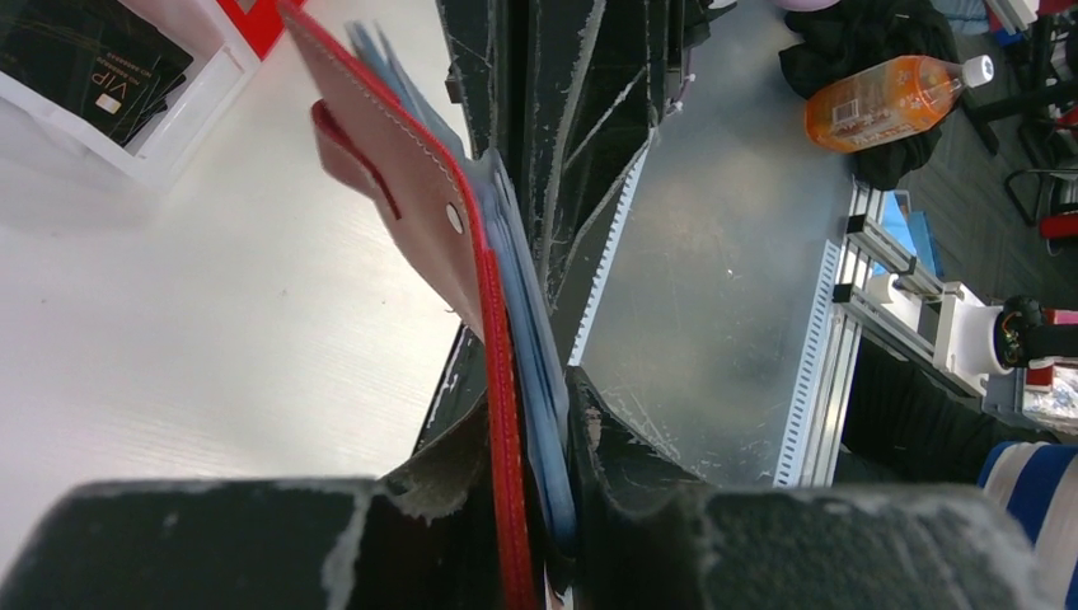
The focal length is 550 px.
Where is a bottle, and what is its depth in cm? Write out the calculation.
Pixel: (885, 104)
Opposite edges: (887, 61), (910, 134)
Size in pixels = sqrt((910 - 887)**2 + (134 - 61)**2) = 77 px
Actual size ~ 9.4 cm
Depth = focal length * actual size / size in pixels = 550 * 9.4 / 77 = 67.1 cm
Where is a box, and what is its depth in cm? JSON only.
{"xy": [151, 170], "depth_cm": 34.4}
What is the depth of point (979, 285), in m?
2.910
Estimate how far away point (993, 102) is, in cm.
304.0
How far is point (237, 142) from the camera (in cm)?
40.6
